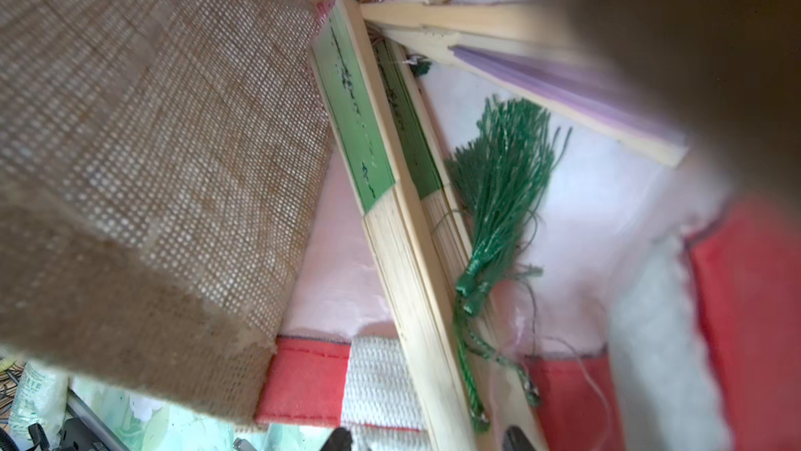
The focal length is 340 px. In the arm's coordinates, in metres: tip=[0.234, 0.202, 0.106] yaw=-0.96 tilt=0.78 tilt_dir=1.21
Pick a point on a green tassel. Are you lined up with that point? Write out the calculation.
Green tassel: pixel (514, 130)
Going straight down, the gripper lands at: (471, 408)
Offset right in the image ≈ 0.017 m
Offset up in the image ≈ 0.097 m
Image right, in the arm's axes = (cos(yaw), sin(yaw)) = (cos(-0.96), sin(-0.96)) = (0.574, -0.819)
Image up, in the arm's axes = (-sin(yaw), cos(yaw)) = (0.819, 0.574)
Move = offset right · image right + offset up · image up = 0.017 · (0.574, -0.819) + 0.097 · (0.819, 0.574) = (0.089, 0.042) m
Target = tip + move = (0.234, 0.202) + (0.089, 0.042) = (0.323, 0.244) m
Distance to move = √(0.089² + 0.042²) = 0.098 m
Lined up (within 0.02 m)? 0.098 ≥ 0.02, so no
